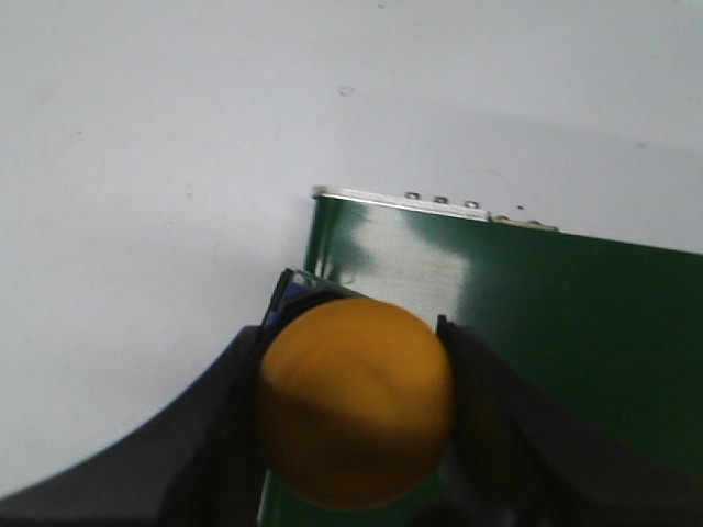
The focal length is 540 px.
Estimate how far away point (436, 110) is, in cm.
32.3
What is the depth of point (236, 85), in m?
0.315
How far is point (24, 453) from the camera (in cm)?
28.8
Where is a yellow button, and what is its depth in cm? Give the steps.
Position in the image: (357, 390)
Edges: (257, 404), (452, 404)
Apparent span = 452 - 257 = 195 px
Real span: about 3.8 cm
Distance = focal length * real span / apparent span = 540 * 3.8 / 195 = 10.5 cm
